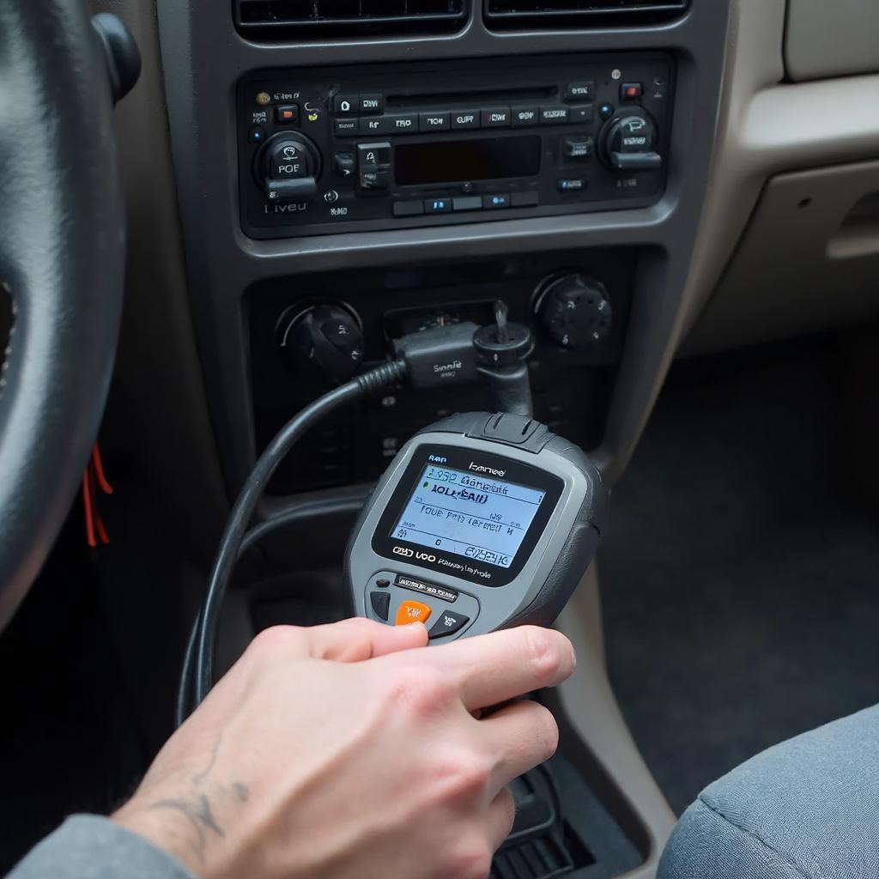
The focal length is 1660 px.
[INFO] the gray scanner housing grip opening: 8 cm
[INFO] the gray scanner housing vs the car radio farther: the car radio
[INFO] the car radio len: 18 cm
[INFO] the red wire at (87, 511) range from camera: 68 cm
[INFO] the cd slot longest dimension: 7 cm
